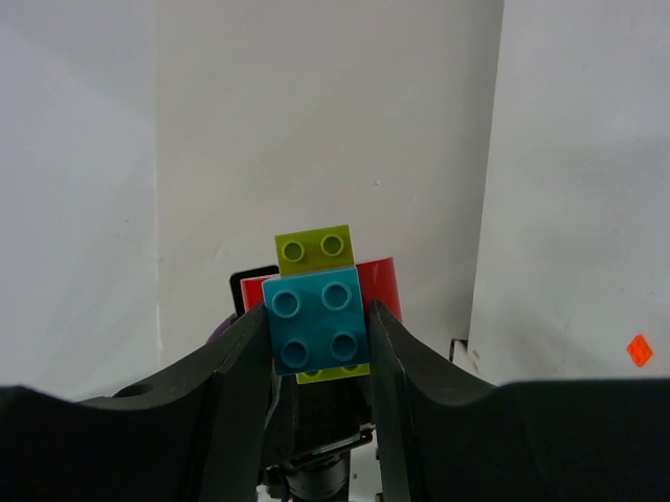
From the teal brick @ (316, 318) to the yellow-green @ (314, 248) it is 3.7cm.
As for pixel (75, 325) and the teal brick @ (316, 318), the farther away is pixel (75, 325).
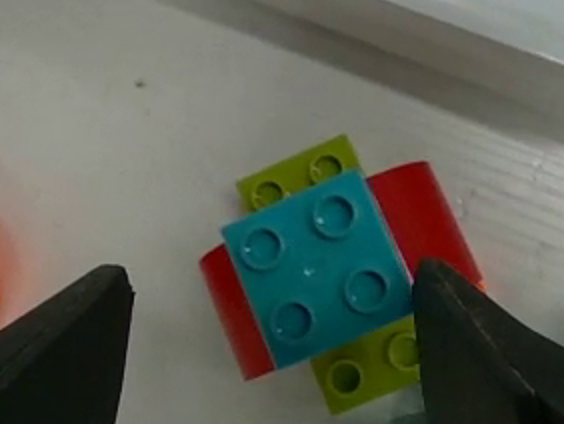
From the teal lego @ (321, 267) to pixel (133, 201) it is 8.6cm.
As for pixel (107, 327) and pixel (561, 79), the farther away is pixel (561, 79).
